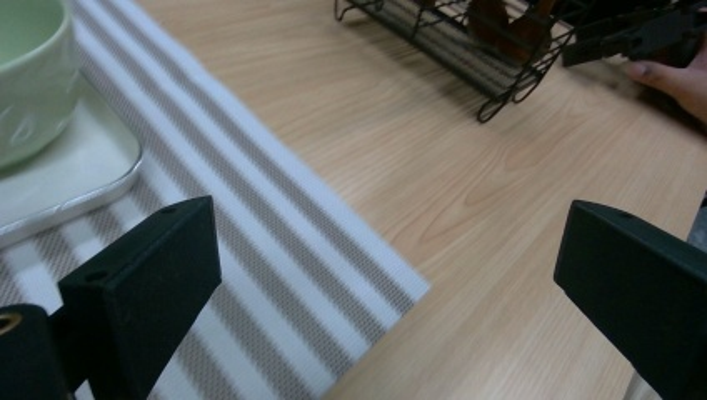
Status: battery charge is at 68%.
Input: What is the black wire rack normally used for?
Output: It is normally used for holding or storing items.
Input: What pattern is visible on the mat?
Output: The mat has alternating grey and white stripes.
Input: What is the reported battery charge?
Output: The reported battery charge is 68%.
Input: In three-dimensional space, how far apart are the bowl at (25,75) and the mat at (275,242)? Use a full sentence.
Output: distance from the bowl at (25,75) to the mat at (275,242) is roughly 13.0 cm
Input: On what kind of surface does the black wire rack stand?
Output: A light wood-grain tabletop.
